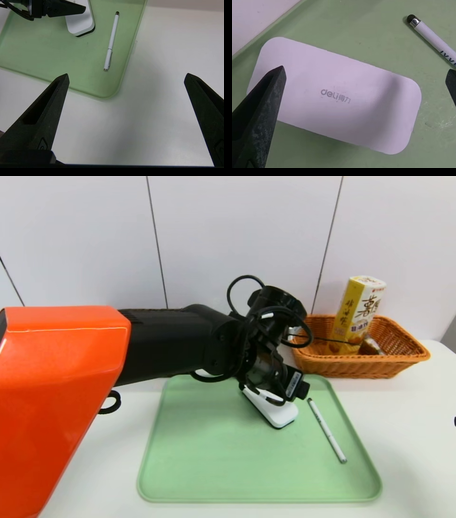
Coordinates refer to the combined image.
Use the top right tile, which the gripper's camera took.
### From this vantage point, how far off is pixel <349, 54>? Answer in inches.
The depth is 7.5 in.

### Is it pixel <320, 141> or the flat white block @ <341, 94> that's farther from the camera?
The more distant is pixel <320, 141>.

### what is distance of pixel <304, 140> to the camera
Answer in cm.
That's 18.7 cm.

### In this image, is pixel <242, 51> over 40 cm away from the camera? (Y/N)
N

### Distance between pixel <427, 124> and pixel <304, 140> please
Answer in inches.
Around 4.2 in, point to point.

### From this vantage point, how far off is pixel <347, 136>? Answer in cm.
Estimated at 16.0 cm.

